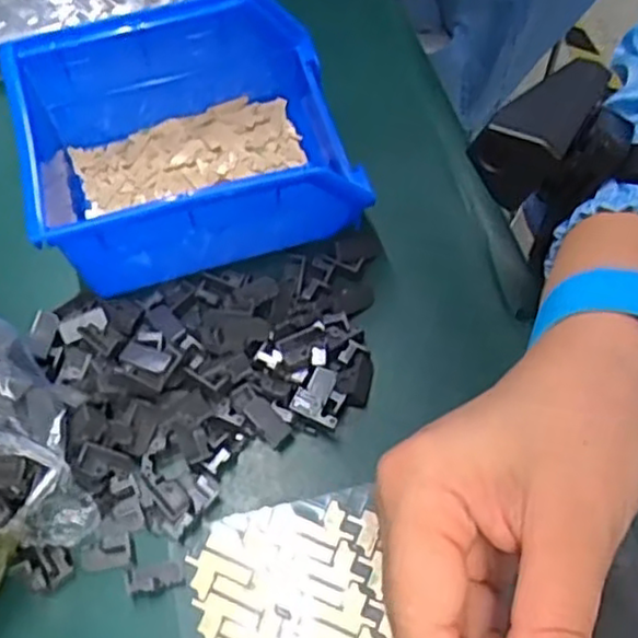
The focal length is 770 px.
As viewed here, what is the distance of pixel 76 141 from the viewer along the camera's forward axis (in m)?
0.390

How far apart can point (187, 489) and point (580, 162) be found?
0.199m

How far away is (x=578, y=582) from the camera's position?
7.33 inches

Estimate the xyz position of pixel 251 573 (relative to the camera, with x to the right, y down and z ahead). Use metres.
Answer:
(-0.027, 0.101, 0.305)

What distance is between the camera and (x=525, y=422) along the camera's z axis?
20.2 cm

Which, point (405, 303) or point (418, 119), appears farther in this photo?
point (418, 119)

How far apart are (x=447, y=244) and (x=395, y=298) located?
0.040 meters

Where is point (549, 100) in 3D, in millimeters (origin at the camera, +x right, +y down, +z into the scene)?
(89, -84, 297)

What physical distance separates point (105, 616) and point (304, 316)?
145 millimetres

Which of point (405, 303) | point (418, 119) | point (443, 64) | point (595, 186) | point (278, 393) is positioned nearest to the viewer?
point (595, 186)

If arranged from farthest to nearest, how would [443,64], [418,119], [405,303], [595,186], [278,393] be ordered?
1. [443,64]
2. [418,119]
3. [405,303]
4. [278,393]
5. [595,186]

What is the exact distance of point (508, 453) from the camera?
0.643 feet

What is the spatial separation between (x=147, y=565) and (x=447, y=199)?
0.716 ft

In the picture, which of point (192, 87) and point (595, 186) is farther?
point (192, 87)

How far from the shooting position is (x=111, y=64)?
35.7cm

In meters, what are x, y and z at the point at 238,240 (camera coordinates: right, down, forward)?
(-0.037, -0.036, 0.349)

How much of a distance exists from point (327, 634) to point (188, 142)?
0.238 m

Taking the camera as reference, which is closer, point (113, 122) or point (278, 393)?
point (278, 393)

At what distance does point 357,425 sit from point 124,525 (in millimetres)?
105

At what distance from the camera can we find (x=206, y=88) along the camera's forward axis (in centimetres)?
39.1

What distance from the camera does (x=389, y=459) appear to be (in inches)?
7.99

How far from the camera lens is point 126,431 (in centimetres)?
31.5

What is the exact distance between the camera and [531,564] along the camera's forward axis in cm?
19.0
